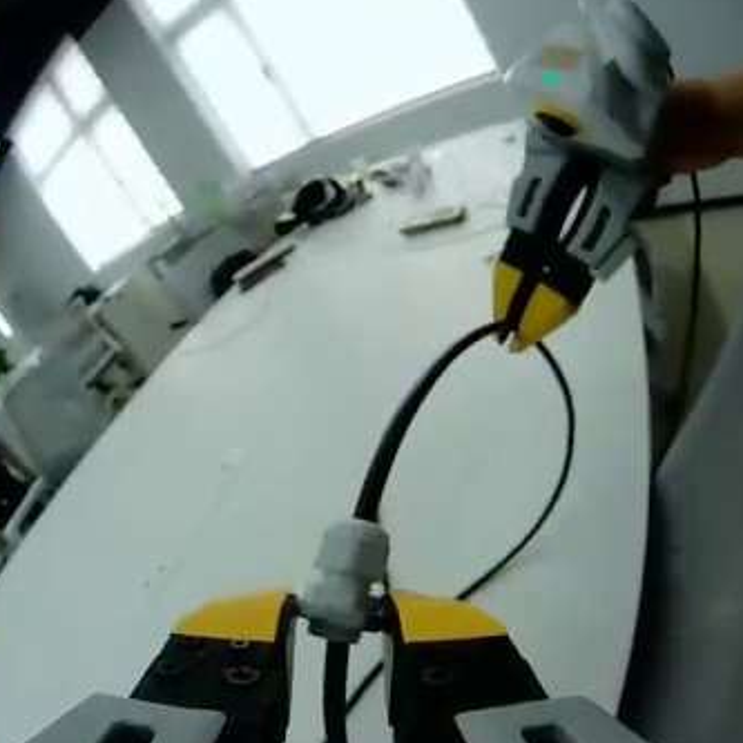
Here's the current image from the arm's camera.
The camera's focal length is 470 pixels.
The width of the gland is 1.6 centimeters.
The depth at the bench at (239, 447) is 75.1 centimeters.
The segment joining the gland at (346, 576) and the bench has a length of 65.9 centimeters.
